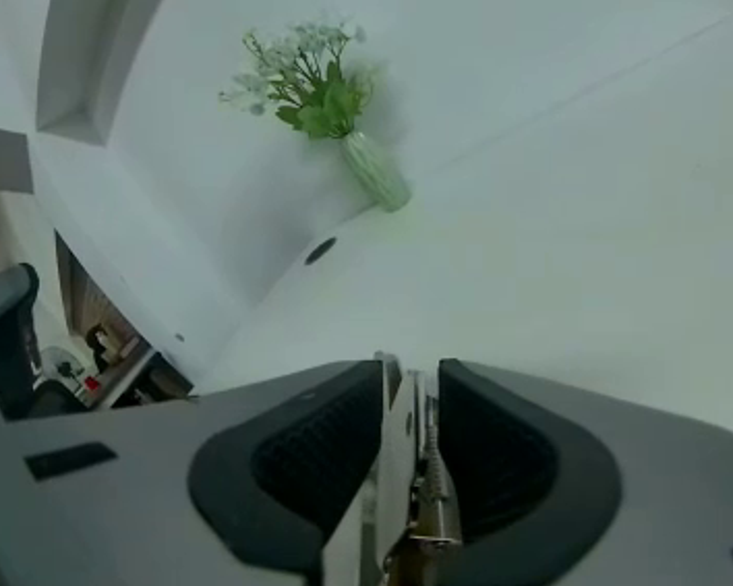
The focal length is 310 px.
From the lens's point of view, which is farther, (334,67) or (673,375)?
(334,67)

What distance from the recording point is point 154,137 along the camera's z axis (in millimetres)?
651

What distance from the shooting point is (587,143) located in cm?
22.3

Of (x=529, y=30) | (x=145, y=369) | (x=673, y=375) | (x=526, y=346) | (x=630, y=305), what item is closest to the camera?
(x=673, y=375)

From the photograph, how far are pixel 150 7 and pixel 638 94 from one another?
2.819 ft

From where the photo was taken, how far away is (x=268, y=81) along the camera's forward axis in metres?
0.27

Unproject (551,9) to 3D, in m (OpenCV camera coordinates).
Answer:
(0.213, -0.323, 0.224)

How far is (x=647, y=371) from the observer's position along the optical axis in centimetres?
10.3

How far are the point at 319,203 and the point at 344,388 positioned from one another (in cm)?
53.0

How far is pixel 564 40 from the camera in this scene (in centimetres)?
24.4

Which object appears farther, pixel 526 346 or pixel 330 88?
pixel 330 88

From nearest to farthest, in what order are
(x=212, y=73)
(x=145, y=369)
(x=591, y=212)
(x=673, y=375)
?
(x=673, y=375), (x=591, y=212), (x=212, y=73), (x=145, y=369)

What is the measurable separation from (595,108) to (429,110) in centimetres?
22.3

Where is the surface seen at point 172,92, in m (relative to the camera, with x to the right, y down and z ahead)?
(-0.434, -0.395, 0.534)

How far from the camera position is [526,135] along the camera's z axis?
31.8 centimetres

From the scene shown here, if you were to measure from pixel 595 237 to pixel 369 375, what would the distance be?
166 mm

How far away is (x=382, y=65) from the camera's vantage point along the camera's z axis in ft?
1.17

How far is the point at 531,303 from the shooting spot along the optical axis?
17.4 cm

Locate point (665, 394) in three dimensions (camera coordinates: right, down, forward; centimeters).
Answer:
(11.2, 4.8, 9.2)

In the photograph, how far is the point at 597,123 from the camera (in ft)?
0.76

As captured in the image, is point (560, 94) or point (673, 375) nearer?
point (673, 375)

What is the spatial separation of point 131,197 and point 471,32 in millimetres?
1009

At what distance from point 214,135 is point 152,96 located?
21.5 cm
